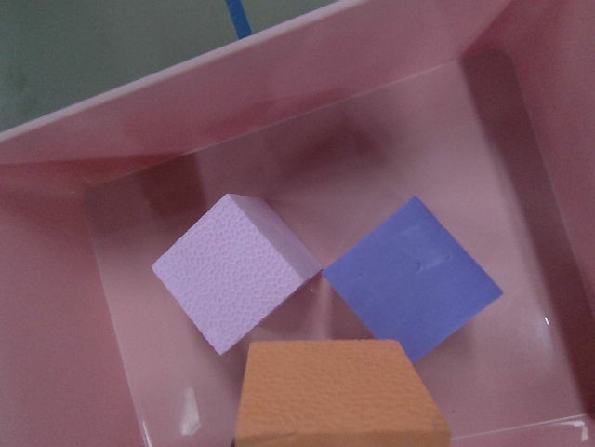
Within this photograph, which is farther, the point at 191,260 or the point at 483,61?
the point at 483,61

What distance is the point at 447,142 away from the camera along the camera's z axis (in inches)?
10.36

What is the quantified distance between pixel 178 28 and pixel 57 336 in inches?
8.65

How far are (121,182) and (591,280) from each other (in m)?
0.308

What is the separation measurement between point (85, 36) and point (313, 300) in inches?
9.98

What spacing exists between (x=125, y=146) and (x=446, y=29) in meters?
0.193

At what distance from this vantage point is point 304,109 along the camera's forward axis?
0.907 ft

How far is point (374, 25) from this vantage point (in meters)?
0.196

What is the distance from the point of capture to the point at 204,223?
229 mm

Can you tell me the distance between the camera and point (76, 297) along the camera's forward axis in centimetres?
28.9

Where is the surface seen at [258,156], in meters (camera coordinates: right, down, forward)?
(-0.026, -0.044, 0.288)

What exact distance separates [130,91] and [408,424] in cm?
17.8

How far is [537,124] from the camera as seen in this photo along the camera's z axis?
0.823ft

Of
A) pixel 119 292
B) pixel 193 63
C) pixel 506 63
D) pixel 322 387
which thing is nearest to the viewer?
pixel 322 387

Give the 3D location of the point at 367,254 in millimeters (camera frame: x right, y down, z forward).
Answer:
(35, 16, 213)

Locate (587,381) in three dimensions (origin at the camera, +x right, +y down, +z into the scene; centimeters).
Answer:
(16.8, 9.3, 24.8)

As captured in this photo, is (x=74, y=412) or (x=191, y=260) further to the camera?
(x=74, y=412)

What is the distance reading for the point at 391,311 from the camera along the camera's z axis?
0.210m

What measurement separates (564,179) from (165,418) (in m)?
0.300

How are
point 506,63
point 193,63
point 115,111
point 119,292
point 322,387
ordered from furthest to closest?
1. point 119,292
2. point 506,63
3. point 115,111
4. point 193,63
5. point 322,387

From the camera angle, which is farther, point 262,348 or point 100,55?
point 100,55

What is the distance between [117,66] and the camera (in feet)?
1.017

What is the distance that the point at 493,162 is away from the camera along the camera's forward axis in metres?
0.258
